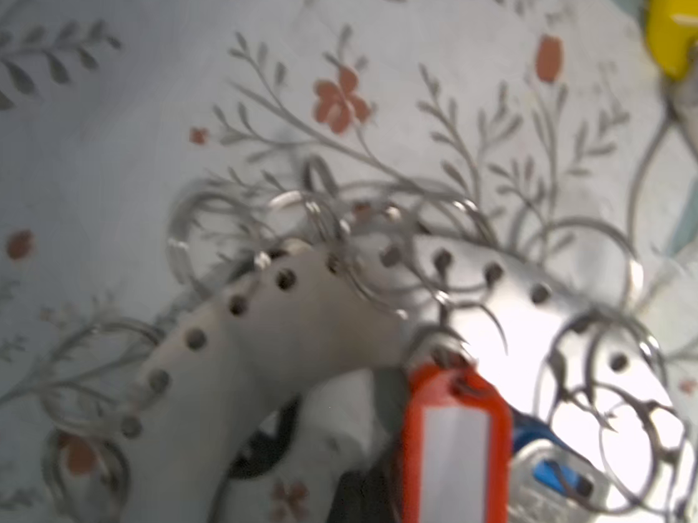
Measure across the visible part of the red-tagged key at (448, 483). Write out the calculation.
True size ~ 2.2 cm
Endpoints: (403, 483), (508, 483)
Size in pixels = 508 - 403 = 105 px
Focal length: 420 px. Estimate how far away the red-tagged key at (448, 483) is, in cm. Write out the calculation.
Depth = focal length * true size / size in pixels = 420 * 2.2 / 105 = 8.8 cm
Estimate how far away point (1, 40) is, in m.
0.096
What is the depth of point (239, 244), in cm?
9.7
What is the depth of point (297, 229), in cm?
9.7
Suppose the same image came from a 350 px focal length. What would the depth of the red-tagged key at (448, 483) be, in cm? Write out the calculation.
Depth = focal length * true size / size in pixels = 350 * 2.2 / 105 = 7.3 cm
